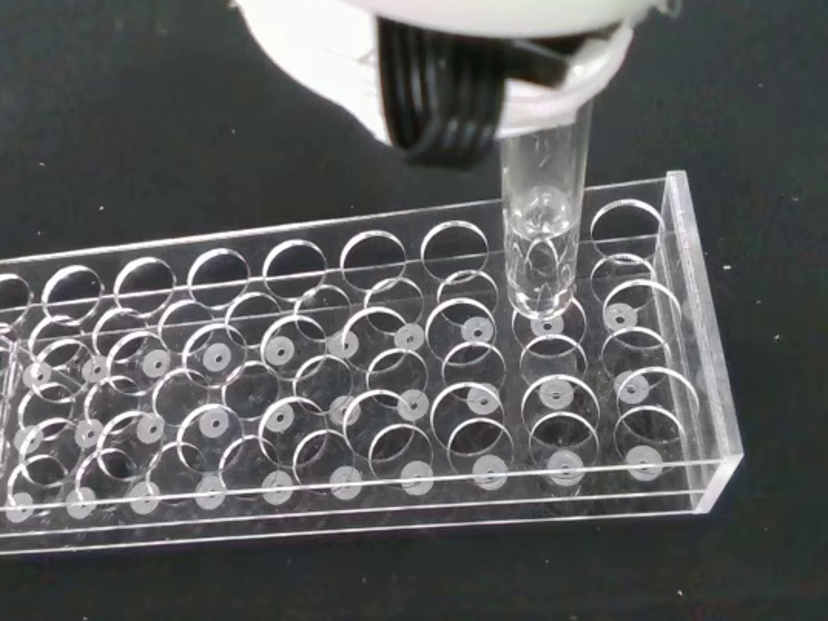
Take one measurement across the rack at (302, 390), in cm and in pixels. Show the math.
Real size ≈ 11.2 cm
Edges: (260, 228), (299, 533)
Size in pixels = √((299 - 260)² + (533 - 228)²) = 307 px
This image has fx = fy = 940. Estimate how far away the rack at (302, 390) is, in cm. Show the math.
Distance = focal length · real size / size in pixels = 940 · 11.2 / 307 = 34.3 cm
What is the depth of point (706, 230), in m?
0.327
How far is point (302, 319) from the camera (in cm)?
34.1
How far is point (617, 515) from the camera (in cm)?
29.2
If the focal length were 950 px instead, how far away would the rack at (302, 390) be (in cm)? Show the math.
Distance = focal length · real size / size in pixels = 950 · 11.2 / 307 = 34.7 cm
